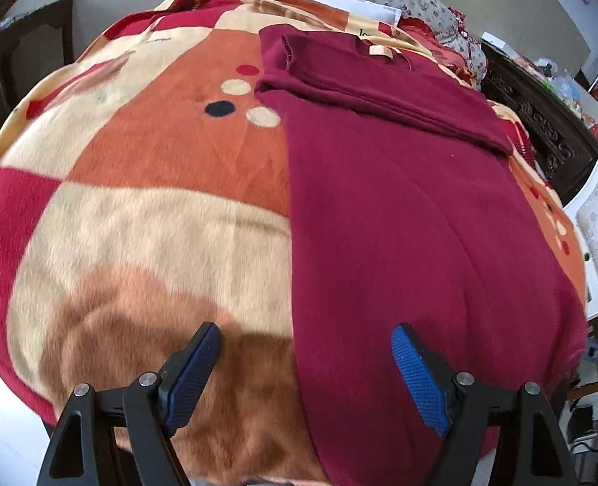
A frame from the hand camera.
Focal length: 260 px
(1) Distance of the surface at [285, 339] from the lens? Answer in a sentence.
Solution: I'd estimate 0.119 m.
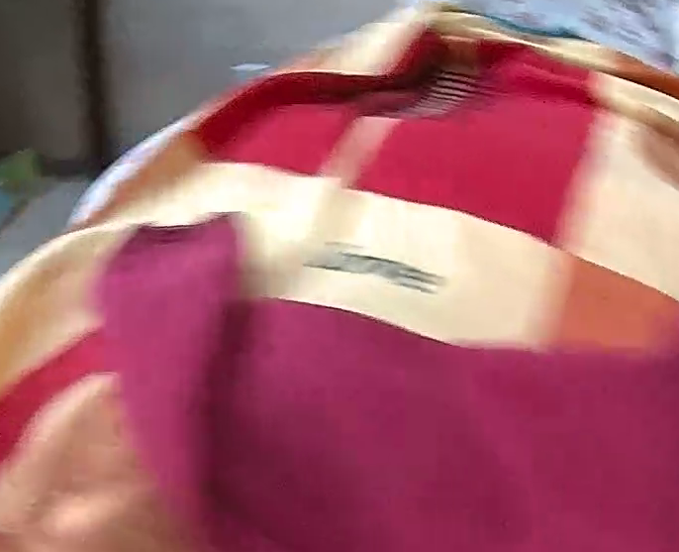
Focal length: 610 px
(2) Distance of the surface at [235, 136] from the lens? Answer in a sentence.
Solution: I'd estimate 0.383 m.
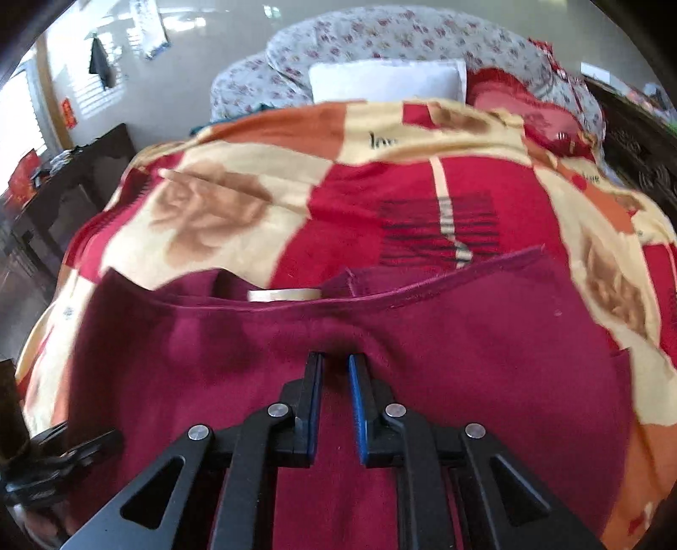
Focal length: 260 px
(3) Distance of the surface at [273, 126] from the lens? Answer in a sentence.
Solution: I'd estimate 0.328 m.
